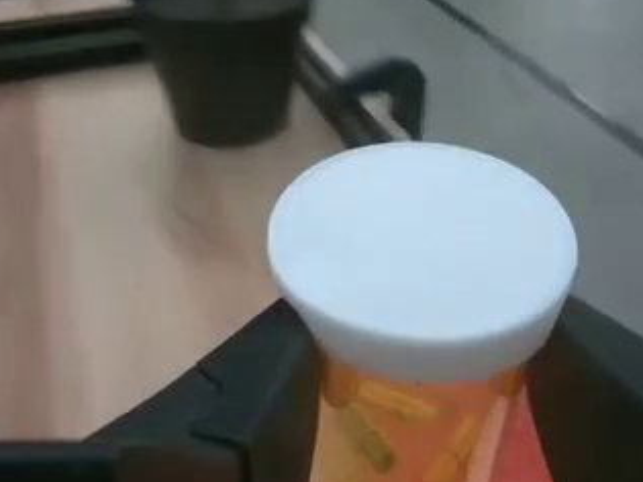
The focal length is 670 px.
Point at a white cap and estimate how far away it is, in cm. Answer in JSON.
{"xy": [423, 258], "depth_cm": 9.2}
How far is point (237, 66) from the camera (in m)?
0.40
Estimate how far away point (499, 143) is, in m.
2.03
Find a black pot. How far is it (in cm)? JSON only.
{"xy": [231, 45], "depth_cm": 38.5}
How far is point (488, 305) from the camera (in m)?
0.09
